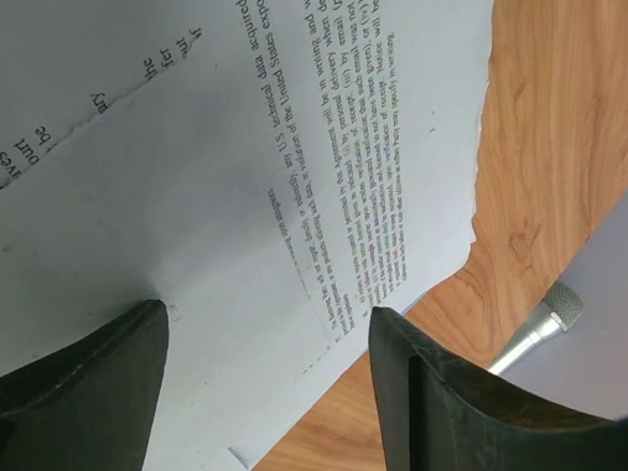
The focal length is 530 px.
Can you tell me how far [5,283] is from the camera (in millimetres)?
111

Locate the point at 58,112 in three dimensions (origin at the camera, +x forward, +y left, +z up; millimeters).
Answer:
(101, 50, 24)

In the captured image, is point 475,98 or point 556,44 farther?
point 556,44

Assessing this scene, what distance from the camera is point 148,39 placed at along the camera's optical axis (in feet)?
0.350

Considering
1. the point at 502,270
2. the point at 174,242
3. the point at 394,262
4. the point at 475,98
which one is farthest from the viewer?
the point at 502,270

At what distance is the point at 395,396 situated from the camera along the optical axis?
4.16 inches

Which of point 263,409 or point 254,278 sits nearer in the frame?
point 254,278

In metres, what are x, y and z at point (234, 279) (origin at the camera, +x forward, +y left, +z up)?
(0.166, 0.025, -0.014)

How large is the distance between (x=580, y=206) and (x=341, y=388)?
0.264m

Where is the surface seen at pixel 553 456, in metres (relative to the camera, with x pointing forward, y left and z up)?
(0.047, -0.021, -0.019)

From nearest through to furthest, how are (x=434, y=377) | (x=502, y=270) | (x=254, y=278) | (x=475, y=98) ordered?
1. (x=434, y=377)
2. (x=254, y=278)
3. (x=475, y=98)
4. (x=502, y=270)

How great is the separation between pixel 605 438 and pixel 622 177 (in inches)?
19.27

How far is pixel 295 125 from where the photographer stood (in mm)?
150

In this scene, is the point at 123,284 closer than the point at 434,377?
No

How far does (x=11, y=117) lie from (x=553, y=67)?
242 mm

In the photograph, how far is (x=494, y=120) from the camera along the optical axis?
244 millimetres

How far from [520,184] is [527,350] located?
0.949ft

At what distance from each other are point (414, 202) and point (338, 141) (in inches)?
2.59

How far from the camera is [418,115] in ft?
0.618

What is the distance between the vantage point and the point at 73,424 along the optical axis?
3.29 inches

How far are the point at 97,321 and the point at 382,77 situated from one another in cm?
10.8

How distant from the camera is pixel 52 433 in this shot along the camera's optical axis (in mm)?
76

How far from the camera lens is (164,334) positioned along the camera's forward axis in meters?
0.142
